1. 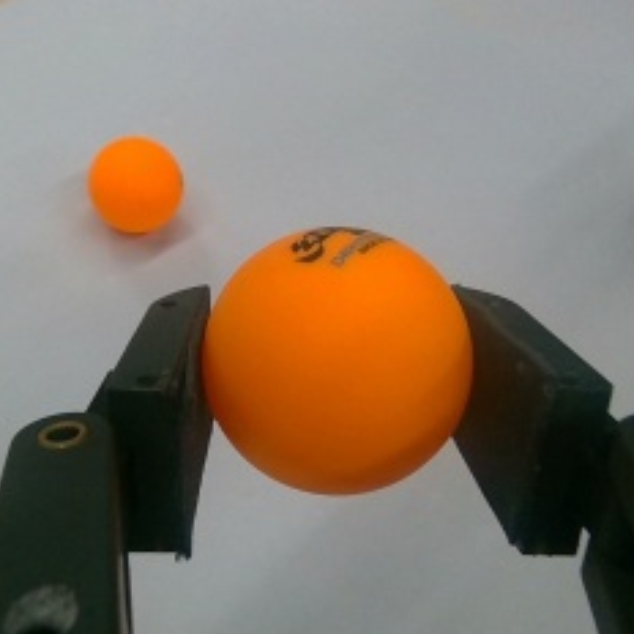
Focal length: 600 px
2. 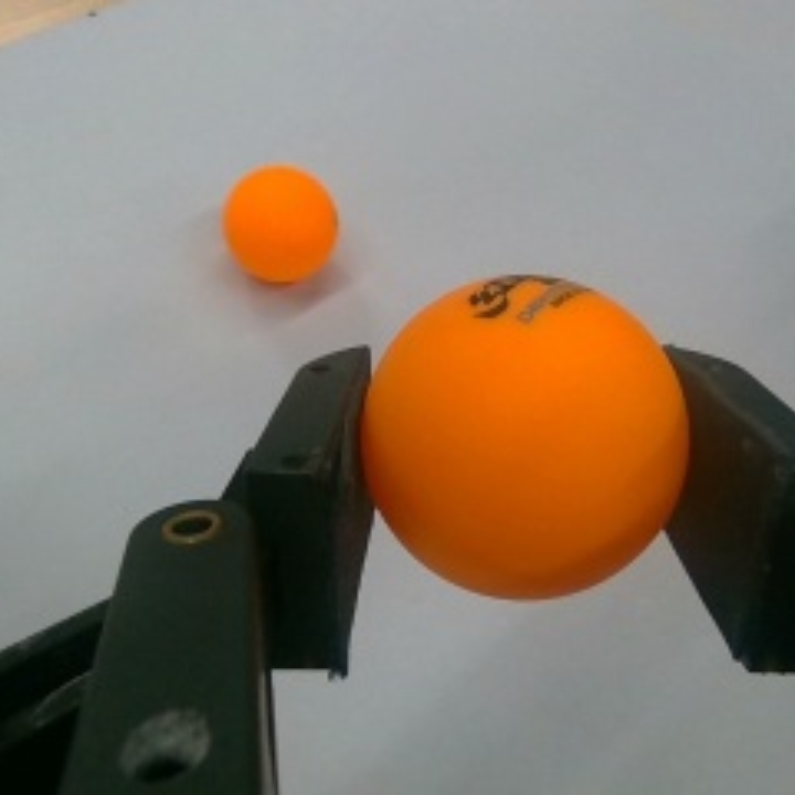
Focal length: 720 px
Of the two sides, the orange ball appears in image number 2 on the left.
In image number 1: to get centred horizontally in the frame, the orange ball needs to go right.
